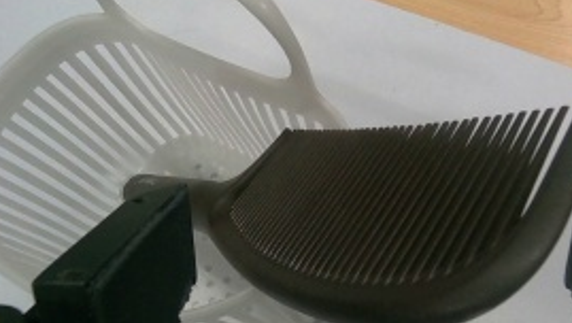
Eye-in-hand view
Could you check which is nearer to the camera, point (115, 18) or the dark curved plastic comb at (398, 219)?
the dark curved plastic comb at (398, 219)

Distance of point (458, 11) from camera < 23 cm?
no

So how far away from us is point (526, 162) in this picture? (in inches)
~3.1 in

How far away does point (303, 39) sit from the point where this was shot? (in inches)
~11.3 in

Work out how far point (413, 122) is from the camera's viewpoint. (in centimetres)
~23.9 cm

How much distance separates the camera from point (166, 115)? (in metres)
~0.235 m

